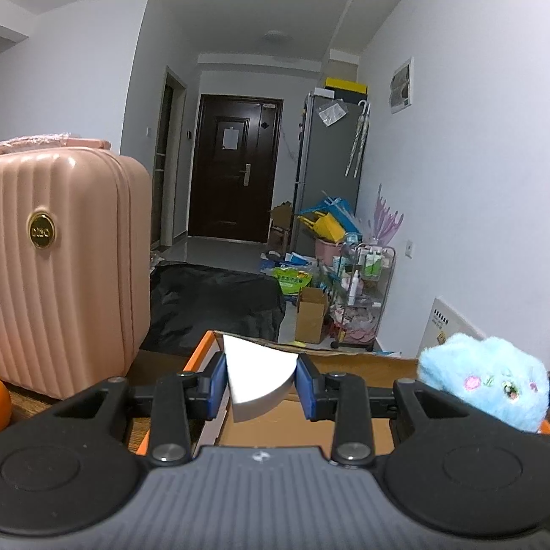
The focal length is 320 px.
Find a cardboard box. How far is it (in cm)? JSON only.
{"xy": [312, 300], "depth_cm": 204.6}
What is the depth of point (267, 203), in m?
4.41
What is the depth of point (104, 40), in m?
1.79
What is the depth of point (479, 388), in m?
0.12
